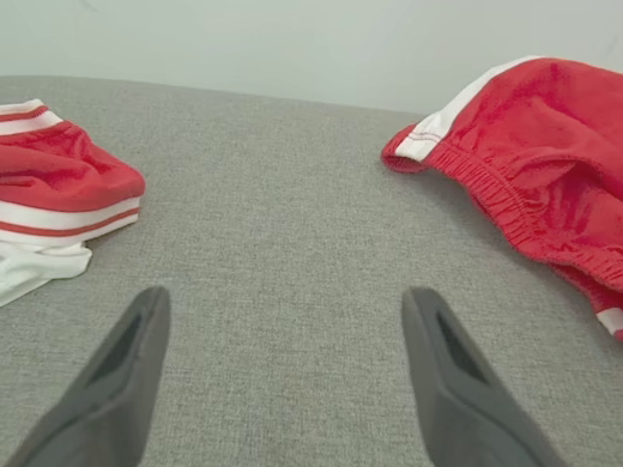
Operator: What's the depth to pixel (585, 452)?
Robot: about 21.7 cm
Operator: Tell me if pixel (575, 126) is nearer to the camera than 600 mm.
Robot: yes
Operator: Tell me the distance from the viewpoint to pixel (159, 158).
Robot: about 33.7 cm
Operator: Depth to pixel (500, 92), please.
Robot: about 33.6 cm
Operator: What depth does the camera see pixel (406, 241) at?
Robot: about 29.7 cm
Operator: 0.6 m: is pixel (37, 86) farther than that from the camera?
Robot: no
